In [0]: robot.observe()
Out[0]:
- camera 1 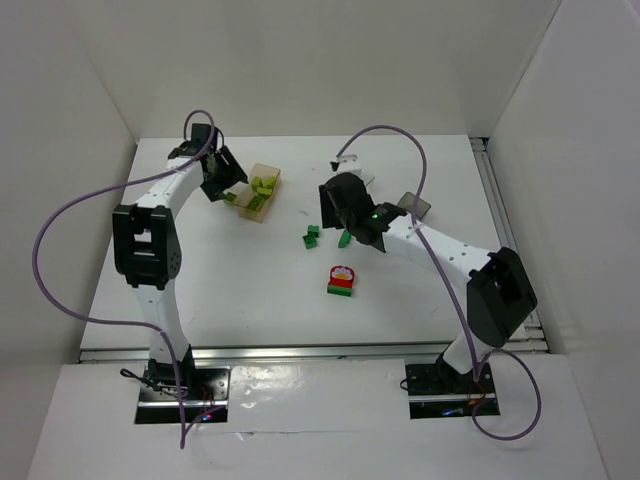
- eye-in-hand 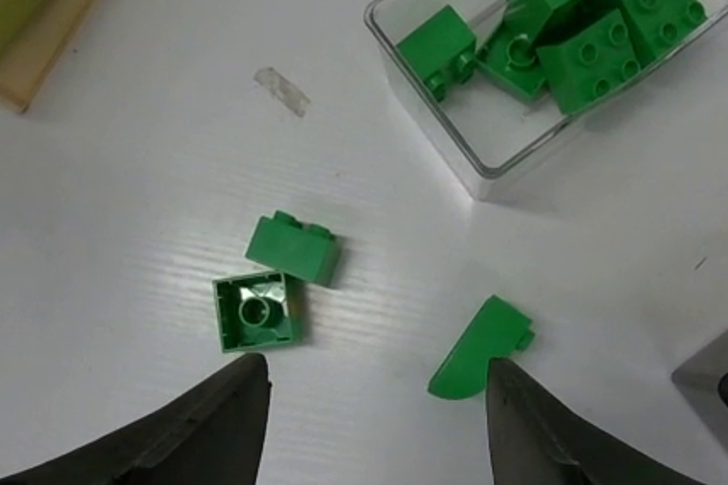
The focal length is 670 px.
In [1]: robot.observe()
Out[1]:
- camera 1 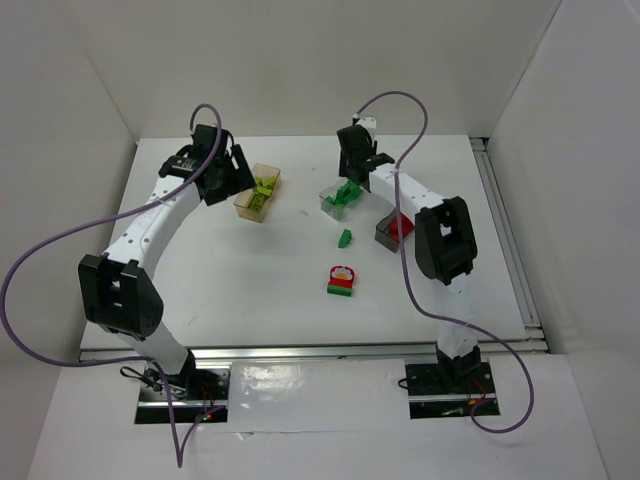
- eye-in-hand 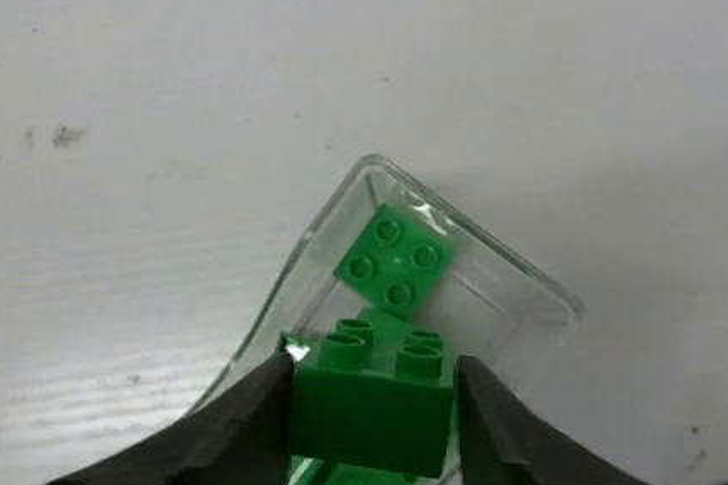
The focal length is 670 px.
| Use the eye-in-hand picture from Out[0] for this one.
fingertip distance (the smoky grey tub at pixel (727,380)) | 14 cm |
